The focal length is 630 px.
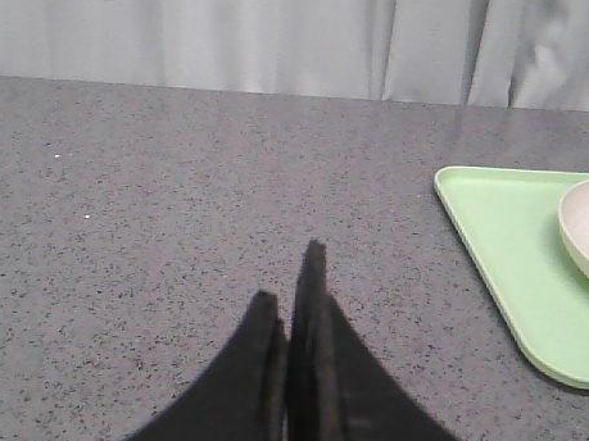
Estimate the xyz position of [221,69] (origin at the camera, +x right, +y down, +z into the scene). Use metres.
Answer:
(-0.085, -0.176, 0.729)

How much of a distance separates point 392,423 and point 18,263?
1.326ft

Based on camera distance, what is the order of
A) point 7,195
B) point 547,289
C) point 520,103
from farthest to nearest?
point 520,103
point 7,195
point 547,289

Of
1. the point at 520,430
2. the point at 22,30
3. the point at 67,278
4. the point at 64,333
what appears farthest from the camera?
the point at 22,30

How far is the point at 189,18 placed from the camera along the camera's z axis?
27.33 inches

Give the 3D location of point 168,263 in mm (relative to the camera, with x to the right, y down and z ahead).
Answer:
(-89, 30, 446)

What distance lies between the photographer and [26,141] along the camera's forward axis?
0.58m

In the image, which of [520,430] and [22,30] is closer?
[520,430]

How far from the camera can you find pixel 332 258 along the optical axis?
46.9 centimetres

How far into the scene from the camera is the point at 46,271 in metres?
0.43

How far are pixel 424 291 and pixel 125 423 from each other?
0.722ft

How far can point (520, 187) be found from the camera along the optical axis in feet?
1.94

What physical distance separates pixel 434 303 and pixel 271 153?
244mm

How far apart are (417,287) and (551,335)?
9.1cm

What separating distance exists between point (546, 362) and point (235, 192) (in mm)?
278

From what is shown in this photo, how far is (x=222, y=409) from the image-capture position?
3.08 inches

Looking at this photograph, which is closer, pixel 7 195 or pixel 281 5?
pixel 7 195

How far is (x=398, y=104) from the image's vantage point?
75.5 centimetres

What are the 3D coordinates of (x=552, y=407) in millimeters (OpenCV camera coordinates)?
(148, 107, 368)

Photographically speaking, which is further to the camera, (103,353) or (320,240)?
(320,240)

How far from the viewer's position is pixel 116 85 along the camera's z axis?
28.09 inches

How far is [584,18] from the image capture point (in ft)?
2.40

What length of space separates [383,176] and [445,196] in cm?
7.2
